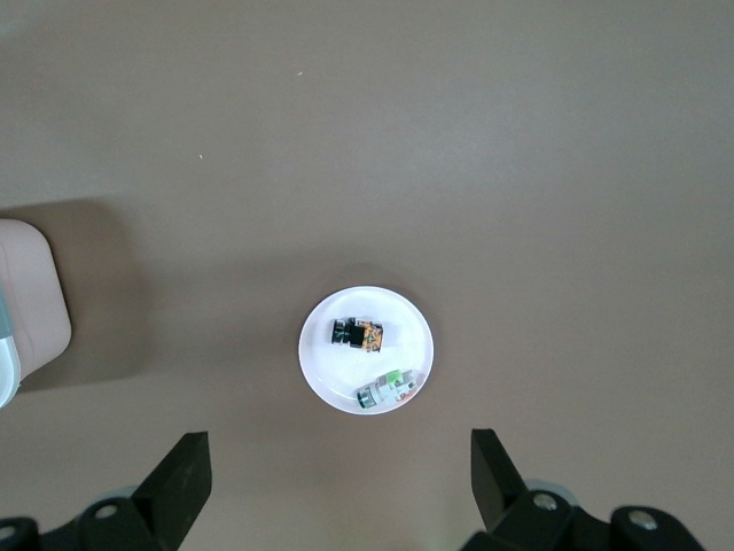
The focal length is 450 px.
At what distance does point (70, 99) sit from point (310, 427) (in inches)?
21.43

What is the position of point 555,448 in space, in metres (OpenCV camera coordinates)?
(0.271, 0.250, 0.644)

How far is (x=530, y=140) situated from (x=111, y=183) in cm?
55.2

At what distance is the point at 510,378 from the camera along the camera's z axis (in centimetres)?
62.6

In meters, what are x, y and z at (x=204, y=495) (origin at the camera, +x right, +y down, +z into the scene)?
(-0.054, 0.072, 0.145)

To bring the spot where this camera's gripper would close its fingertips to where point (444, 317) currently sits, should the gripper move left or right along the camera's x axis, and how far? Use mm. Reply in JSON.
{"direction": "right", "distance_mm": 113}

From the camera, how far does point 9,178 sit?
23.06 inches

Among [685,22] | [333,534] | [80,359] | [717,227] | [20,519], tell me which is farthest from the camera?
[333,534]

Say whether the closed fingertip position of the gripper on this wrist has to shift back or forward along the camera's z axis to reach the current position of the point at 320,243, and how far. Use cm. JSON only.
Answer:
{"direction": "forward", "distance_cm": 43.3}

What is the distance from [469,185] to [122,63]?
471mm

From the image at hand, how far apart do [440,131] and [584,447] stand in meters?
0.494

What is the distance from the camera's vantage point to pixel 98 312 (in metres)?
0.616

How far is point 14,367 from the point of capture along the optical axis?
0.480m

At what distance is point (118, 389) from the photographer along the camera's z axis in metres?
0.636

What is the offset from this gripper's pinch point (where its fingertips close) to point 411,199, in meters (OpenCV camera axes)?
(0.065, -0.162, 0.421)

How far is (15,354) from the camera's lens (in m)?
0.482

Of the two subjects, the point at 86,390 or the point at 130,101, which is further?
the point at 86,390

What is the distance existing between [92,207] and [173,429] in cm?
33.3

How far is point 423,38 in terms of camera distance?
0.549 metres

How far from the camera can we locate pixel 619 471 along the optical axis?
2.128ft

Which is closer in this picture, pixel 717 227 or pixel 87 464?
pixel 717 227

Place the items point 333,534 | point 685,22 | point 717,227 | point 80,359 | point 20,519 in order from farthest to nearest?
point 333,534 → point 80,359 → point 717,227 → point 685,22 → point 20,519

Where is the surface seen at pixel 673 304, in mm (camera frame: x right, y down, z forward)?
(418, 38, 604)

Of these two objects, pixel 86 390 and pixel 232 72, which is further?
pixel 86 390

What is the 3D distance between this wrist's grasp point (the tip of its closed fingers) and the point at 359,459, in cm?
53.0

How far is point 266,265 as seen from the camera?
1.977ft

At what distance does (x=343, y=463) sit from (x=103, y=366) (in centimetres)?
37.3
